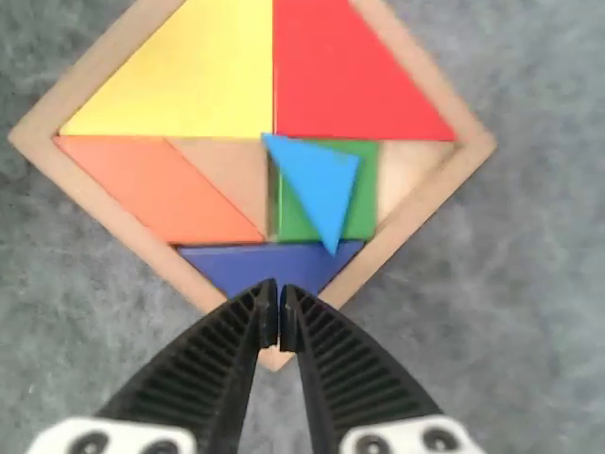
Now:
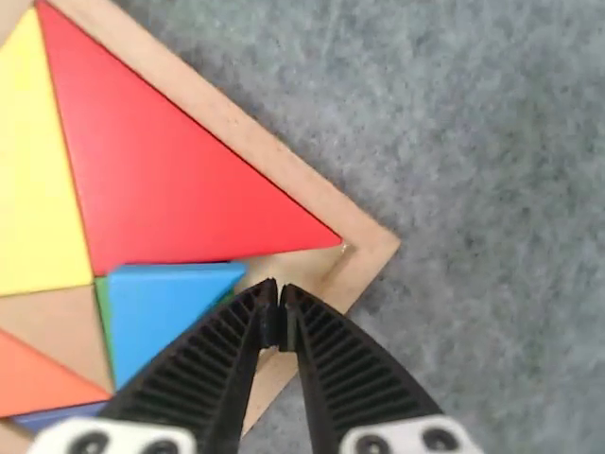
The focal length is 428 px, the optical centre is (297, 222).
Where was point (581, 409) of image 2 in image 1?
out of view
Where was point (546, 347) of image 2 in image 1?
[590, 258]
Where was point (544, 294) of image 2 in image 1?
[594, 213]
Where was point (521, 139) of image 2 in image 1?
[588, 84]
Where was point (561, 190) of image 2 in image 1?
out of view
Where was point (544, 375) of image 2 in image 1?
[587, 283]
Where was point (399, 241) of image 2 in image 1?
[496, 146]
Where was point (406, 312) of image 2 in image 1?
[489, 211]
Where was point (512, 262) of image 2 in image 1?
[573, 182]
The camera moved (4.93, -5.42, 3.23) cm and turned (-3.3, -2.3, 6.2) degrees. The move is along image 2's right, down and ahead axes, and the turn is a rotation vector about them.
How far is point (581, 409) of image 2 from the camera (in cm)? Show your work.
Same point in image 1: out of view, so can't triangulate
Depth ≈ 16.2 cm
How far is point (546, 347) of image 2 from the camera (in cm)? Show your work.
Same point in image 1: (590, 258)
Lens distortion: small
Without the rotation = (590, 258) rotated by (3.3, 2.3, -6.2) degrees = (617, 200)
Shift in y = 200 - 347 = -147 px
Pixels from centre = 200 - 222 = -22 px
Depth = (focal length · move down - pixels from centre · move ahead) / shift = (428 · (-5.42) - (-22) · 3.23) / (-147) = (-2319.76 - (-71.06)) / (-147) = -2248.7 / (-147) = 15.3 cm
